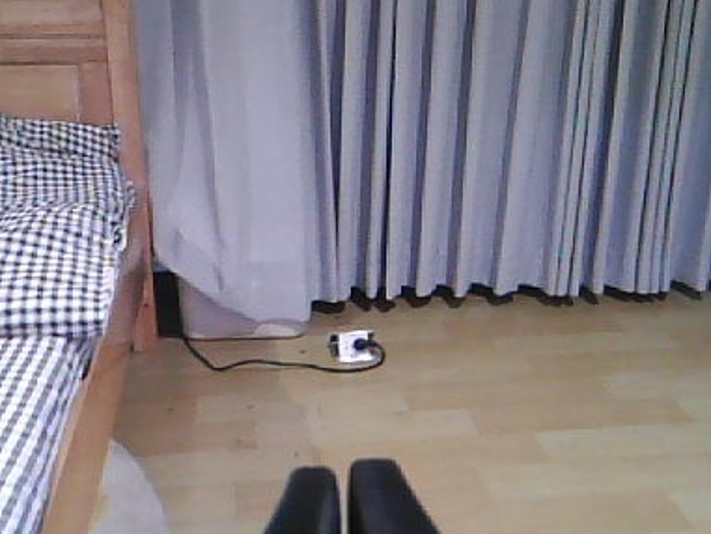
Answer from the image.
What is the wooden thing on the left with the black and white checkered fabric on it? A bed
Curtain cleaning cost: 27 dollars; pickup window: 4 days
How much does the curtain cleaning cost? 27 dollars
Depth to the point at column 183, row 368, please. Answer in a sentence. Seen from the camera, the point at column 183, row 368 lies at a depth of 231 centimetres.
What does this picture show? It shows a bedroom corner with a wooden bed, long grey curtains and a cable lying on the wood floor.
I need to know: is the grey curtains located at column 562, row 75 over 100 centimetres from the camera? Reply YES or NO. YES
Estimate the distance from the camera to the point at column 592, row 77. Answer in a sentence. The camera is separated from the point at column 592, row 77 by 236 centimetres.
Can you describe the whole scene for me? This looks like a bedroom with a light wood floor and the side of a wooden bed covered in checkered bedding on the left. Long grey curtains hang across the back, and a black cable runs over the floor to a small white object. The dark tips of a gripper poke in at the bottom.
